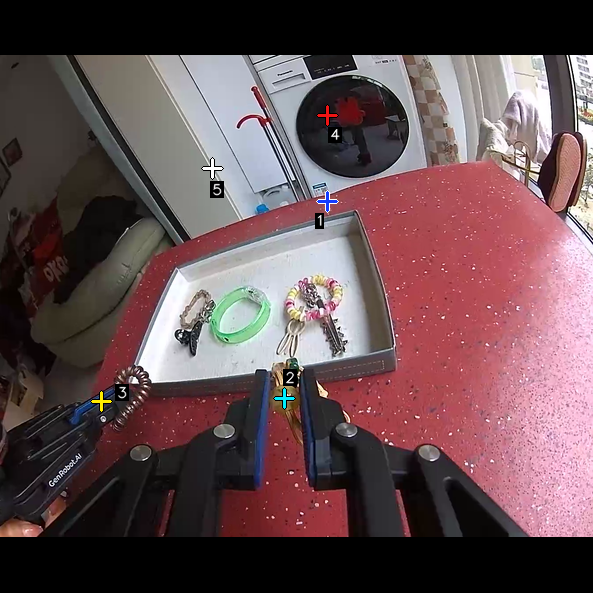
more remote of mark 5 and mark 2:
Mark 5
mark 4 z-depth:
0.971 meters
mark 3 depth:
0.163 meters
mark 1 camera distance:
0.454 meters
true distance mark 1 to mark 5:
0.657 meters
